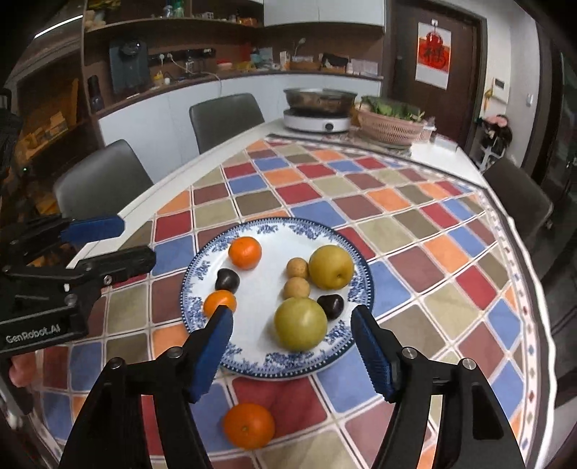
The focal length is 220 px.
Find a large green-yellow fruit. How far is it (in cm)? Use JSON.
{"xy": [299, 318], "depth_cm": 17.6}
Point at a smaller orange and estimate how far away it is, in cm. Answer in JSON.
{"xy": [245, 251], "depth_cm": 24.9}
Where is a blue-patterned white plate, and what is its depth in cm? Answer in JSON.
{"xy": [253, 352], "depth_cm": 18.8}
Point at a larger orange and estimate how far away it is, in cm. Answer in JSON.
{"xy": [247, 425], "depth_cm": 12.2}
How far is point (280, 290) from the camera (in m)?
0.24
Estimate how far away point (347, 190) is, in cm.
40.4
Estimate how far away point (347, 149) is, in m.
0.57
